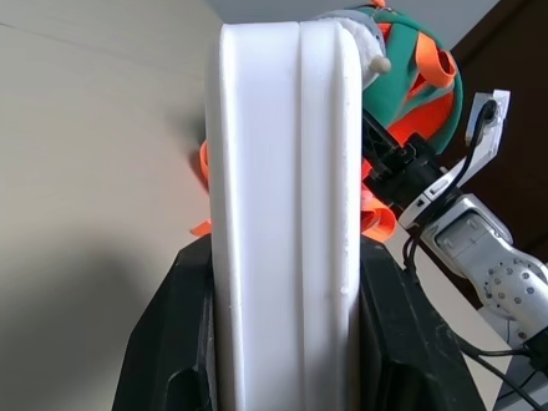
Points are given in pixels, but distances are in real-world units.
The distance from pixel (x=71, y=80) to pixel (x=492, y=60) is 183.2cm.
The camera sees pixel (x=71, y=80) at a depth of 46.7cm.
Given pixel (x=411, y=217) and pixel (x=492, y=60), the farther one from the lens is pixel (x=492, y=60).
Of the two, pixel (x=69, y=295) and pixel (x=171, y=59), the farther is pixel (x=171, y=59).
